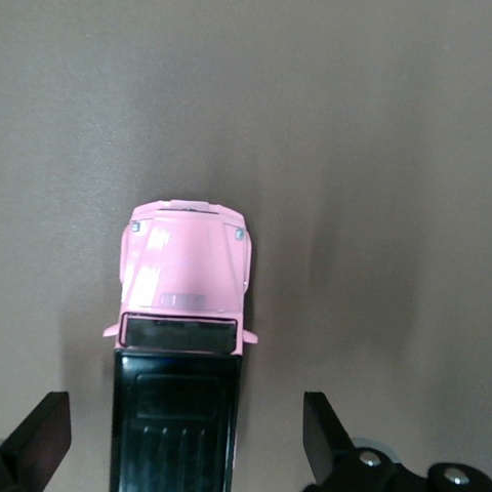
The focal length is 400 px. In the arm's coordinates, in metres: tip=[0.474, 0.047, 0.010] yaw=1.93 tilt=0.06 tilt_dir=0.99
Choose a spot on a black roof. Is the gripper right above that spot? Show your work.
Black roof: pixel (176, 420)
Going straight down, the gripper lands at: (187, 400)
Offset right in the picture ≈ -0.002 m
Offset up in the picture ≈ 0.006 m (measured parallel to the ground, though from here the point appears below the landing spot)
Picture right, in the arm's axes = (cos(yaw), sin(yaw)) = (cos(1.93), sin(1.93)) = (-0.352, 0.936)
Picture up, in the arm's axes = (-sin(yaw), cos(yaw)) = (-0.936, -0.352)
Move = offset right × picture right + offset up × picture up = -0.002 × (-0.352, 0.936) + 0.006 × (-0.936, -0.352) = (-0.005, -0.004) m
New position = tip + move = (0.474, 0.047) + (-0.005, -0.004) = (0.469, 0.043) m
Distance to move = √((-0.005)² + (-0.004)²) = 0.006 m
Lined up (within 0.02 m)? 0.006 < 0.02, so yes
